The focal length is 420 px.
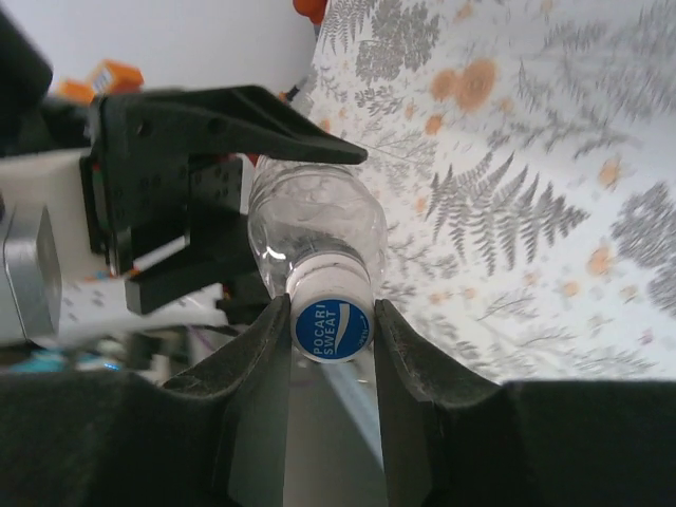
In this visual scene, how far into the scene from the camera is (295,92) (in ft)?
2.43

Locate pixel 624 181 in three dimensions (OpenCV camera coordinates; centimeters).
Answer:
(18.2, -4.5, 26.3)

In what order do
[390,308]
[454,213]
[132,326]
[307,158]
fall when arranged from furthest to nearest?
[132,326] > [454,213] > [307,158] > [390,308]

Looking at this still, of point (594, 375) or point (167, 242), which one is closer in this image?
point (167, 242)

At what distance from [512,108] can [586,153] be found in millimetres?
79

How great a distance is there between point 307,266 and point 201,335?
1.03 metres

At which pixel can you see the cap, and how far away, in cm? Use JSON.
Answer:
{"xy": [334, 332], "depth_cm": 10.8}

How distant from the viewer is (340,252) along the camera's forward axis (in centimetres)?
15.6

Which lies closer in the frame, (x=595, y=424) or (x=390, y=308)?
(x=595, y=424)

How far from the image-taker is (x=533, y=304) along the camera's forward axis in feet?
1.02

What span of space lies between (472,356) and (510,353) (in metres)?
0.04

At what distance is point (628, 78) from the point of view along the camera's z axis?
0.870 feet

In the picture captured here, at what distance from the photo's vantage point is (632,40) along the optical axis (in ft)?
0.87

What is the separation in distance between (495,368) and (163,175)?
0.931ft

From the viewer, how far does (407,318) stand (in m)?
0.43

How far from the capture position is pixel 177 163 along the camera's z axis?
0.21m

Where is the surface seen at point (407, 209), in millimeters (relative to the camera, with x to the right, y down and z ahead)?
(71, -45, 443)

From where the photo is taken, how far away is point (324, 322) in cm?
11.4
